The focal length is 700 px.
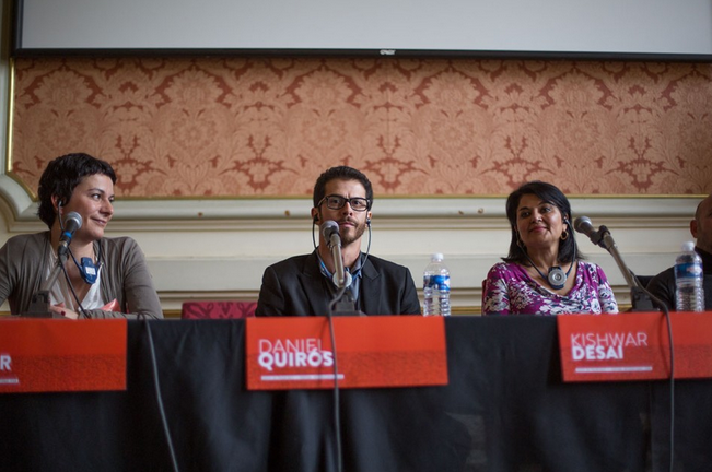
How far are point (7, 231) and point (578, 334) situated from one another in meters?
2.43

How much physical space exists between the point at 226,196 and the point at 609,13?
6.21ft

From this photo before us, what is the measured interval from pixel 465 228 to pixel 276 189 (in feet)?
2.74

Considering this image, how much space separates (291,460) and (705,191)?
98.9 inches

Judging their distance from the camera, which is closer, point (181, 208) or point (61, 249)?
point (61, 249)

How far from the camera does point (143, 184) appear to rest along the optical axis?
3001 millimetres

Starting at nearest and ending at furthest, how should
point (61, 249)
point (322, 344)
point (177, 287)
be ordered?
point (322, 344)
point (61, 249)
point (177, 287)

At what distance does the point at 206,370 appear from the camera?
1381 millimetres

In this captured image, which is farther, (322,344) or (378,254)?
(378,254)

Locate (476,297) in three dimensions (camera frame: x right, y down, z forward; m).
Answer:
(0.51, 0.26, 2.95)

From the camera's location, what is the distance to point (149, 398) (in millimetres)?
1362

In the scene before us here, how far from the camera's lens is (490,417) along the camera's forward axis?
1.40 metres

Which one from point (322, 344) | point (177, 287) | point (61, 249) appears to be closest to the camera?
point (322, 344)

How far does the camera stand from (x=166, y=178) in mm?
3006

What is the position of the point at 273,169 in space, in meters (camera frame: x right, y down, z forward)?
(-0.36, -0.29, 3.03)

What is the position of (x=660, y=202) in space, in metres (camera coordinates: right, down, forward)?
(1.34, -0.15, 3.06)

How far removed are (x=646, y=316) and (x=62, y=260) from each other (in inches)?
52.8

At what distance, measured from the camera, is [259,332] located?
1391 millimetres

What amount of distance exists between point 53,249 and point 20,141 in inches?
38.5

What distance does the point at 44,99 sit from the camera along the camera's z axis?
302 cm

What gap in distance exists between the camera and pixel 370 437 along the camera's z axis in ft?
4.50

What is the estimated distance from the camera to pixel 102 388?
1.35 meters

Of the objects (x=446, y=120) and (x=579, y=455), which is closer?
(x=579, y=455)
